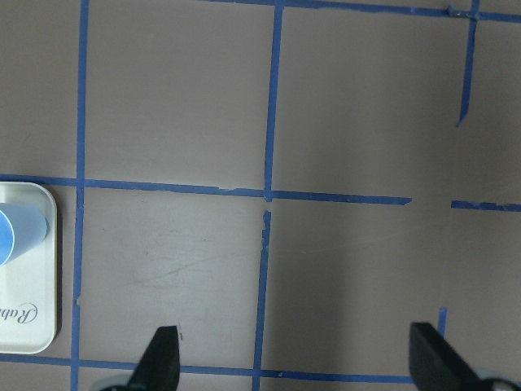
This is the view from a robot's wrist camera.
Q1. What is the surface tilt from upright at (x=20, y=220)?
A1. 8°

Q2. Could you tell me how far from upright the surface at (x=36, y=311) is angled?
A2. 89°

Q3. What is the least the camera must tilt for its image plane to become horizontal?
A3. 4°

